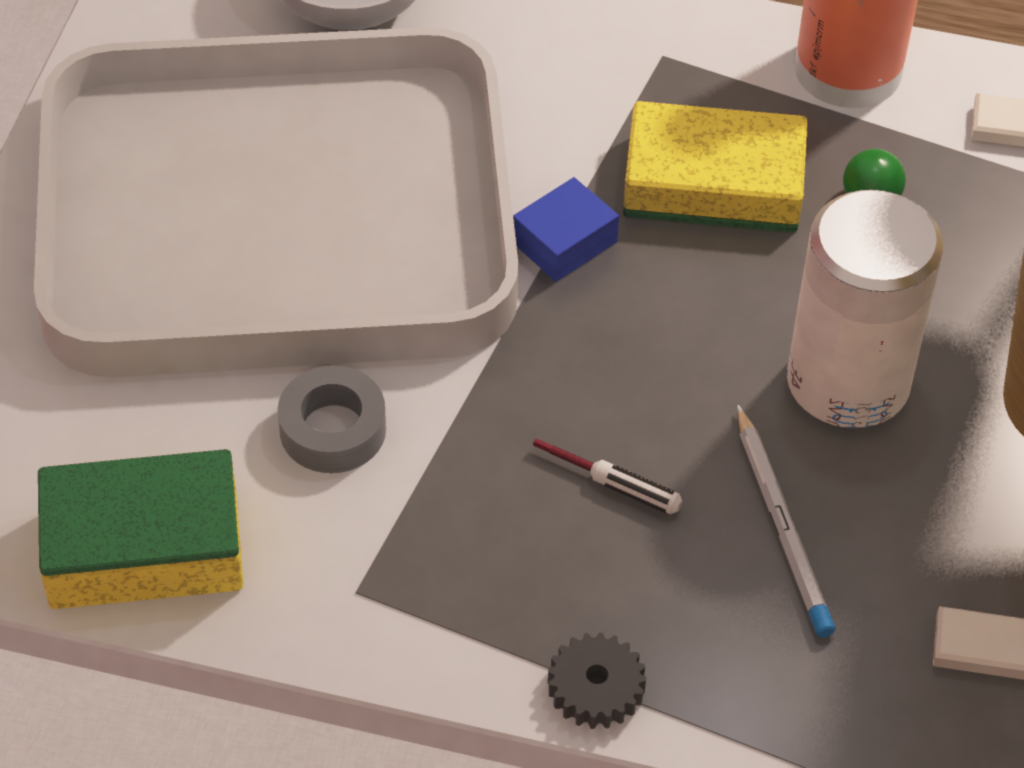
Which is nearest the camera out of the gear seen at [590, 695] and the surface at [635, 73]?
gear seen at [590, 695]
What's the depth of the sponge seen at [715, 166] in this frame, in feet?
4.5
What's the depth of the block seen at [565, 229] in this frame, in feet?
4.4
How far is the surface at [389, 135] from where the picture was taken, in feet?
4.7
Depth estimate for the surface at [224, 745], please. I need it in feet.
6.8
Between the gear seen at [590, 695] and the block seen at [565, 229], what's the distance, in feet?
0.9
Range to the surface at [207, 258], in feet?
4.5
